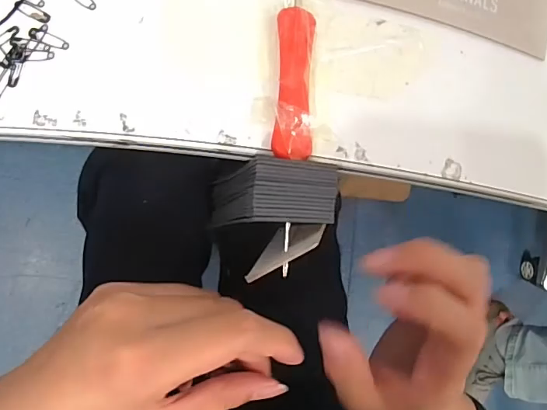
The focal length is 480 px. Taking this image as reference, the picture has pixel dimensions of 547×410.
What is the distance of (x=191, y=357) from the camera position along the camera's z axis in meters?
0.158

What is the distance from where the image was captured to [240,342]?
163 mm

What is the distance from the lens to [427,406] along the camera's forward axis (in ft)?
0.622

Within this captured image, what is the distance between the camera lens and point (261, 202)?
0.175 metres

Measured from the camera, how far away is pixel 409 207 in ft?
3.159

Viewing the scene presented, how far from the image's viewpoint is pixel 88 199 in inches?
19.20

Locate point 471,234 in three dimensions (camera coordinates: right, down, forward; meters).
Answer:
(0.447, 0.057, 1.011)

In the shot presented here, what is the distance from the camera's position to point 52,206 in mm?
844

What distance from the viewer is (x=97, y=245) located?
18.98 inches

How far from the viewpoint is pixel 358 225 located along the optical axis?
38.65 inches
